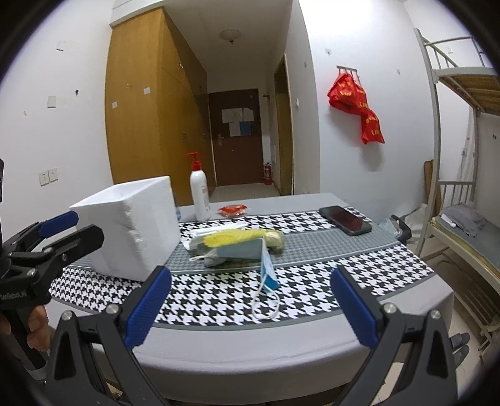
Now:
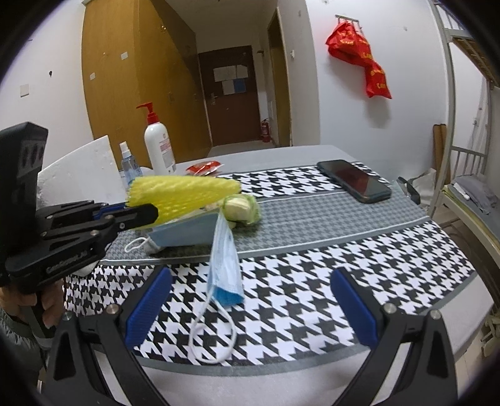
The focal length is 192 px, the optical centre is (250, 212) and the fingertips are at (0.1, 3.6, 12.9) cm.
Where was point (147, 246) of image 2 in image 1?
[209, 260]
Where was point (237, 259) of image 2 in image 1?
[273, 268]
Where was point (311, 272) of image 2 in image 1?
[318, 273]
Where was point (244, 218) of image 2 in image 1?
[275, 244]
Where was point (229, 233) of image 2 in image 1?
[269, 252]
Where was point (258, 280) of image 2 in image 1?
[288, 278]
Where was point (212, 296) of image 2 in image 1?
[262, 287]
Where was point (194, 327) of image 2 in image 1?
[253, 304]
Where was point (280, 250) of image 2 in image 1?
[299, 263]
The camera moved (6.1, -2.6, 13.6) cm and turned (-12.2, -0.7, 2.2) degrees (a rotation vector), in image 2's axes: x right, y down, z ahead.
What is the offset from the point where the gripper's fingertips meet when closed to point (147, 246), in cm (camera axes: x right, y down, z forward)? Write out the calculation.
Match in image 1: (209, 260)
Lens distortion: too large to triangulate
Estimated depth ~ 21.9 cm
Right of the camera ~ -13.2 cm
Down from the camera ~ 4.4 cm
From the fingertips = (right, down, depth) - fingertips = (-13.2, 4.4, 21.9) - (0.1, 3.6, 12.9) = (-13.3, 0.8, 9.0) cm
If I closed now, would that point be between the fingertips? no
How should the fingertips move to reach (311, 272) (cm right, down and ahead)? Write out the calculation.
Match in image 1: (318, 273)
Lens distortion: too large to triangulate
Estimated depth ~ 18.0 cm
Right of the camera ~ 6.2 cm
Down from the camera ~ 6.0 cm
From the fingertips = (right, down, depth) - fingertips = (6.2, 6.0, 18.0) - (0.1, 3.6, 12.9) = (6.1, 2.4, 5.1) cm
If I closed now, would that point be between the fingertips? no
